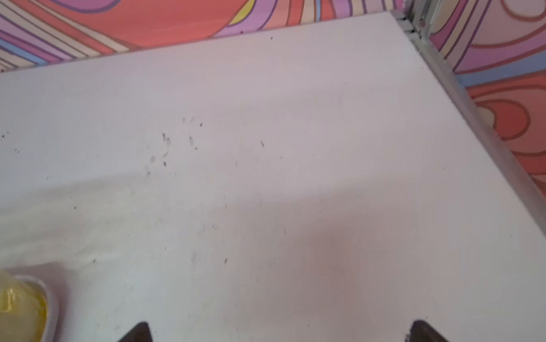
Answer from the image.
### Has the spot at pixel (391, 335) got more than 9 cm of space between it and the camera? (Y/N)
Y.

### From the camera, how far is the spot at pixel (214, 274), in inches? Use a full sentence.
The estimated depth of the spot at pixel (214, 274) from the camera is 8.2 in.

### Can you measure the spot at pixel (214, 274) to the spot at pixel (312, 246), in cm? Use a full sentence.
The distance of the spot at pixel (214, 274) from the spot at pixel (312, 246) is about 7.8 cm.

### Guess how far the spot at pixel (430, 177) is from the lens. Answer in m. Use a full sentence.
The depth of the spot at pixel (430, 177) is 0.239 m.

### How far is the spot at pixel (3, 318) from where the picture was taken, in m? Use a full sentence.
In camera coordinates, the spot at pixel (3, 318) has a depth of 0.156 m.

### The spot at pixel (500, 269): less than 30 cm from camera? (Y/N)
Y.

